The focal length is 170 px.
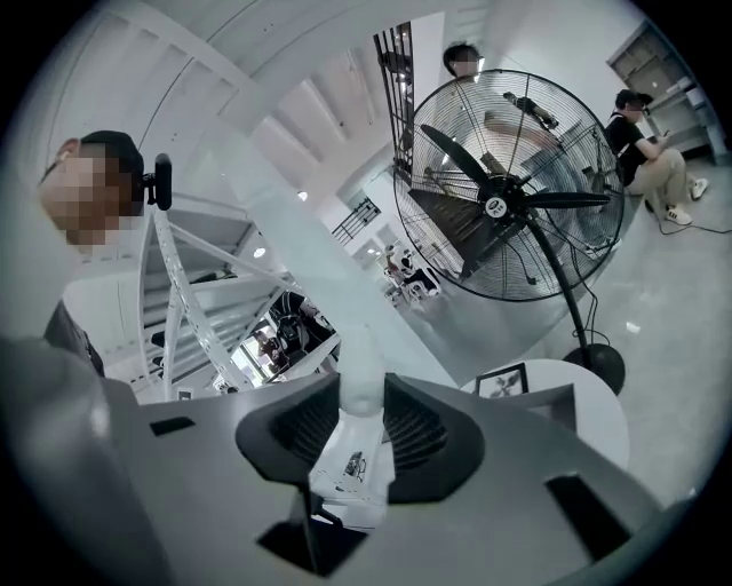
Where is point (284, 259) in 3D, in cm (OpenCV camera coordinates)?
(-37.1, -12.8, 73.8)

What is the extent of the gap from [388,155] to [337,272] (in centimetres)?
651.8

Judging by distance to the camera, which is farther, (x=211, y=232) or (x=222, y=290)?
(x=211, y=232)

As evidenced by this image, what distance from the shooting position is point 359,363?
0.105m

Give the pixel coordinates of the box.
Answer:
(555, 404)

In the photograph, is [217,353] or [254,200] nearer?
[217,353]

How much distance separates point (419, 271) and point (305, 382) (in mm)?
3243

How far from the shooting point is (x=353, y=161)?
538.3 cm

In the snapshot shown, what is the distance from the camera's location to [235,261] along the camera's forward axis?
1.824ft

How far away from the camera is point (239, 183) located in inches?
29.42

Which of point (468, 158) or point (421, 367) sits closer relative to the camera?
point (468, 158)

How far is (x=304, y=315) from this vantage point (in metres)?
1.575

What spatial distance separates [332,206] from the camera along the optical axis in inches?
243.47

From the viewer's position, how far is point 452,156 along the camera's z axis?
0.426 m

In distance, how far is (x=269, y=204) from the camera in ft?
2.394

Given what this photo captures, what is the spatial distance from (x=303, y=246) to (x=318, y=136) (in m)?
6.139

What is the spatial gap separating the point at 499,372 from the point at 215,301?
1.003 m

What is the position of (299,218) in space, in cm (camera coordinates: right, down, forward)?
(-30.1, -31.5, 72.2)
